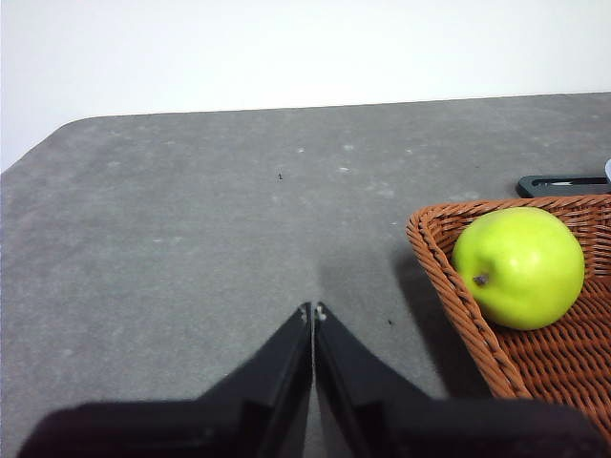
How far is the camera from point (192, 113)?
0.752 metres

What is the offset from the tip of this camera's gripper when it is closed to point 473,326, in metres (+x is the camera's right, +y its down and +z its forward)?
(0.077, 0.020, 0.076)

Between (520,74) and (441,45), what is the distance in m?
0.164

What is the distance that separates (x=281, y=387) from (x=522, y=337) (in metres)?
0.236

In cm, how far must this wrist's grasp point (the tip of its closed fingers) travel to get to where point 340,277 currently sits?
21.7

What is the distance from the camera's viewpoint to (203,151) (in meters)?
0.597

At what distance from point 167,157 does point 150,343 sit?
13.58 inches

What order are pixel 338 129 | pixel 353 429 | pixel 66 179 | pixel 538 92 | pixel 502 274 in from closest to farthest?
pixel 353 429 → pixel 502 274 → pixel 66 179 → pixel 338 129 → pixel 538 92

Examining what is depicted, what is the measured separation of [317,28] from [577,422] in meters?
0.745

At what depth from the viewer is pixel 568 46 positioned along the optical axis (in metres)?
0.764

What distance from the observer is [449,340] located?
0.288m

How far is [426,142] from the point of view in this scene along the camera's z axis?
0.608 metres

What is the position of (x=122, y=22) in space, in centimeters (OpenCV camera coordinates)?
(-29.4, -32.2, 67.5)

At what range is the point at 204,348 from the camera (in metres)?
0.286

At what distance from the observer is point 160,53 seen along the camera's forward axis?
2.310ft

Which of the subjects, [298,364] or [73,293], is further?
[73,293]

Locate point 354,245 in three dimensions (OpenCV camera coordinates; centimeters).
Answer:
(3.8, 1.4, 38.8)

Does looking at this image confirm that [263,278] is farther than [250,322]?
Yes

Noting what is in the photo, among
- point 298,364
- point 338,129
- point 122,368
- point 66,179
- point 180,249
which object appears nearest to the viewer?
point 298,364

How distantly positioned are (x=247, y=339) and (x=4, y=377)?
151mm

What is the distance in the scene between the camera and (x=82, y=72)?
0.705 metres

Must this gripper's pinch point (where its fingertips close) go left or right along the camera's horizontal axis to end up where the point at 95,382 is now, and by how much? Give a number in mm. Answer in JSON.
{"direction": "left", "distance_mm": 132}

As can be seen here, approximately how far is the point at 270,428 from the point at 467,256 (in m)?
0.212

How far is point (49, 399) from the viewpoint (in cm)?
25.5

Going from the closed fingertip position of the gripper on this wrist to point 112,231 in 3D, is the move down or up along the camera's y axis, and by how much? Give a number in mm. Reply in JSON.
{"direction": "up", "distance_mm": 25}

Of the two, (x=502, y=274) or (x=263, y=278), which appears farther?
(x=263, y=278)

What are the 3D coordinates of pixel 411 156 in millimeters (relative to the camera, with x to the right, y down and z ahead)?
(129, -95, 564)
